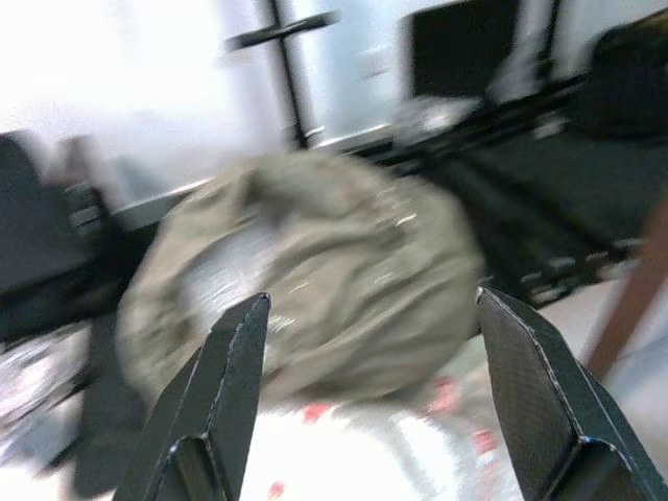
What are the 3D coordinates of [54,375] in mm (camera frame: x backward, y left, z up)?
(-1080, 730, -321)

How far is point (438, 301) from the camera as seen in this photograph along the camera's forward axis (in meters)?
0.70

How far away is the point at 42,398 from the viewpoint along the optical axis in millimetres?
1040

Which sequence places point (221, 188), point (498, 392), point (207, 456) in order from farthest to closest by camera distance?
point (221, 188) > point (498, 392) > point (207, 456)

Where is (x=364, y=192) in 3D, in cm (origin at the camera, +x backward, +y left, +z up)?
(-82.2, -4.8, 11.0)

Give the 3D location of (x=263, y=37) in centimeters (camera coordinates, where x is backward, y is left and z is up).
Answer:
(-108.3, 19.6, 54.3)

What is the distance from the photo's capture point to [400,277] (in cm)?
67.5

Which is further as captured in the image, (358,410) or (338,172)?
(338,172)

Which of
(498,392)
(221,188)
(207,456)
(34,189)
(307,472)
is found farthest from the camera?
(34,189)

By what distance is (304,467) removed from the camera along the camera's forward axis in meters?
0.62

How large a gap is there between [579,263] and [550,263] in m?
0.08

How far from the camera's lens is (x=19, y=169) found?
98.5cm

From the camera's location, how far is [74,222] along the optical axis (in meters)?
1.05

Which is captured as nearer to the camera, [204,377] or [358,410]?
[204,377]

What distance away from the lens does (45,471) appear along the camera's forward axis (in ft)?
3.06

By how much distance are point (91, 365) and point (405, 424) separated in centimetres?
87.8

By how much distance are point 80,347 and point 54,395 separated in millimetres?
141

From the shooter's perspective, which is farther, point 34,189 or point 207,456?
point 34,189

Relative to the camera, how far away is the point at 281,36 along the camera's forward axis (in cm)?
109.6

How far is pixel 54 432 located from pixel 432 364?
0.85 m

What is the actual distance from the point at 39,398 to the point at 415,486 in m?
0.97

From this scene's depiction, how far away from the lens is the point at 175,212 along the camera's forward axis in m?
0.78

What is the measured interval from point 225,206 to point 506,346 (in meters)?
0.71
